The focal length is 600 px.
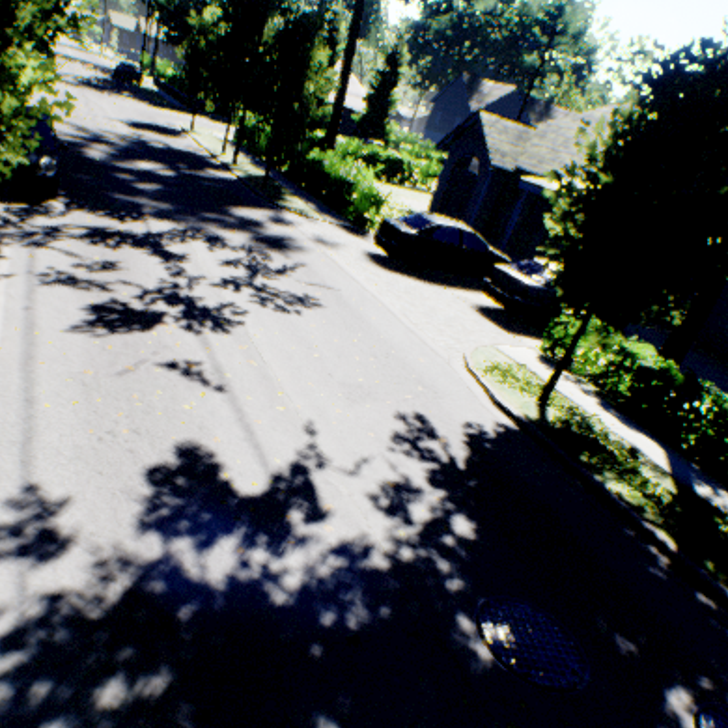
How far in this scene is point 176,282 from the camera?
476 inches

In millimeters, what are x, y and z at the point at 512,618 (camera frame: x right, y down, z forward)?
(1510, 2657, 6185)

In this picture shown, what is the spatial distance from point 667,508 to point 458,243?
39.6 ft

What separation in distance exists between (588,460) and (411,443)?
126 inches

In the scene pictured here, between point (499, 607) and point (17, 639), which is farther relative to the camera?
point (499, 607)

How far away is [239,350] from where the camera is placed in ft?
33.1

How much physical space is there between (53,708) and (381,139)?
200 ft

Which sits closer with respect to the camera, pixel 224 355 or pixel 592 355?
pixel 224 355

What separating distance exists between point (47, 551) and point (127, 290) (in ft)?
23.0

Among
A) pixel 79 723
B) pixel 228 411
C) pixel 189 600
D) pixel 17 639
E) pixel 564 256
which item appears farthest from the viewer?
pixel 564 256

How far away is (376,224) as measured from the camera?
84.9 feet

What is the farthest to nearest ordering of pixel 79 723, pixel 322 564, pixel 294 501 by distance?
1. pixel 294 501
2. pixel 322 564
3. pixel 79 723

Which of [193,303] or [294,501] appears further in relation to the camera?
[193,303]

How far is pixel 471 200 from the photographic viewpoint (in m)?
32.4

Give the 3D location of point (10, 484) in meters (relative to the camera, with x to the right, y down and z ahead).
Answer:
(-3.48, 1.18, 5.39)

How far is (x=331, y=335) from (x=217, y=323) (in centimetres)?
241

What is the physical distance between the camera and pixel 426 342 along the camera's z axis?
13.6 meters

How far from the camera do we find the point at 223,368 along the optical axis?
9.24 metres

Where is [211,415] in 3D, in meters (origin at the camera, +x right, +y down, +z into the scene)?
(-2.08, 0.71, 7.85)

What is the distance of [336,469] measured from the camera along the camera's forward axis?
25.1 ft

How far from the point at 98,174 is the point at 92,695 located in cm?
1843

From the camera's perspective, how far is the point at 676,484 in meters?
10.6

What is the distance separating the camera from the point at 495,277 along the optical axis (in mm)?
18098
